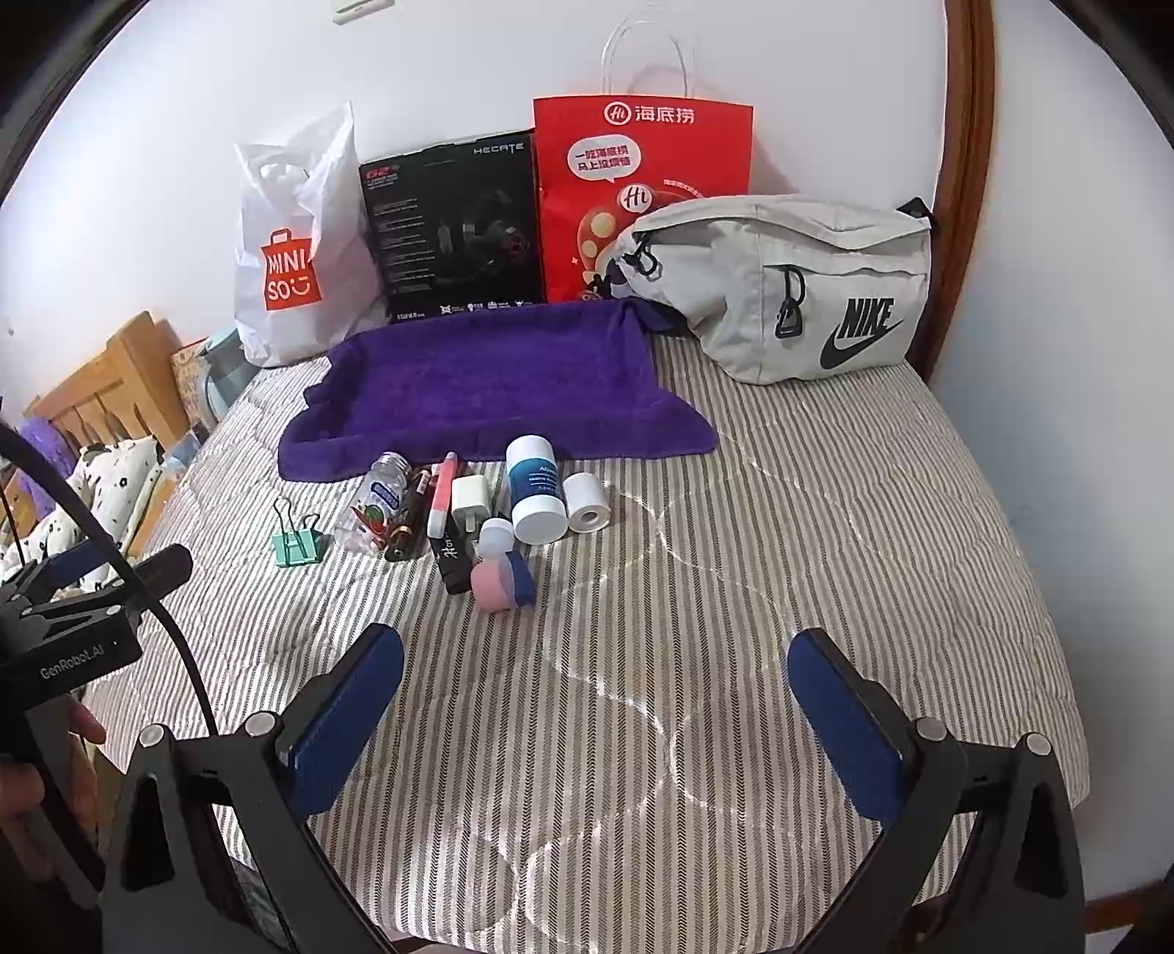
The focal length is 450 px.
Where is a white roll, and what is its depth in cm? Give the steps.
Position in the image: (587, 503)
Edge pixels: (583, 473), (591, 532)
Size in pixels = √((591 - 583)² + (532 - 473)²) = 60 px
Physical size ≈ 4.1 cm
Depth = focal length × physical size / size in pixels = 450 × 4.1 / 60 = 30.7 cm
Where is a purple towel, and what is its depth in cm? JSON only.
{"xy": [491, 382], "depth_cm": 42.4}
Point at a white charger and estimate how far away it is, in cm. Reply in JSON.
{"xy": [469, 501], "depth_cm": 29.8}
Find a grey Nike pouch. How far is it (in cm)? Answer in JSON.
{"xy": [793, 287], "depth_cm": 33.9}
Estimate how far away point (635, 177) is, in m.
0.38
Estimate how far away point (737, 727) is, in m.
0.22
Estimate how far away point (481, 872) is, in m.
0.17
